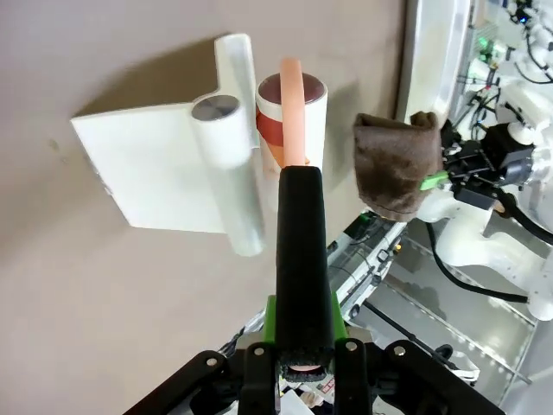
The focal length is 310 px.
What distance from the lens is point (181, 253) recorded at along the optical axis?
0.300m

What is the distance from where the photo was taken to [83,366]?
26.6 centimetres

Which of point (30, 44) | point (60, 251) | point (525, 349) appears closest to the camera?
point (30, 44)

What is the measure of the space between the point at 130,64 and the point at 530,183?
1.751 ft

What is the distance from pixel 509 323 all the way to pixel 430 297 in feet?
3.303

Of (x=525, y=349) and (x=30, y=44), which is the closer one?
(x=30, y=44)

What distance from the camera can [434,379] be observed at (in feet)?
0.264

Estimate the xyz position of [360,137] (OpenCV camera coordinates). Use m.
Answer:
(0.094, -0.083, 0.331)

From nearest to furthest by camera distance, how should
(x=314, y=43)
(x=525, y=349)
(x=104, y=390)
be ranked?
(x=314, y=43), (x=104, y=390), (x=525, y=349)

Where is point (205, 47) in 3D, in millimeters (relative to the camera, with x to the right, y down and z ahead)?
(-50, -118, 198)

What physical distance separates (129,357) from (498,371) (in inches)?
136.06

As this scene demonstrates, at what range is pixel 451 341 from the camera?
265.6 cm

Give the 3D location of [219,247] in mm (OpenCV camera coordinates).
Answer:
(-63, 39, 340)

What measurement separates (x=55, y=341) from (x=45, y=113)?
20.7 centimetres

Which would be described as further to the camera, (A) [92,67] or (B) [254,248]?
(B) [254,248]

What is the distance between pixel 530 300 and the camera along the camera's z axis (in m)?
0.638

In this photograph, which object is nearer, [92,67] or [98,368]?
[92,67]

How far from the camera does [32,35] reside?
0.359 ft

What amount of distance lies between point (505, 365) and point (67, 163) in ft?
11.742

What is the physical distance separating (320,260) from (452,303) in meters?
3.498

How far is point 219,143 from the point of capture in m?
0.136

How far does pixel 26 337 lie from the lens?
0.194 metres

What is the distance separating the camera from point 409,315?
2.964 metres
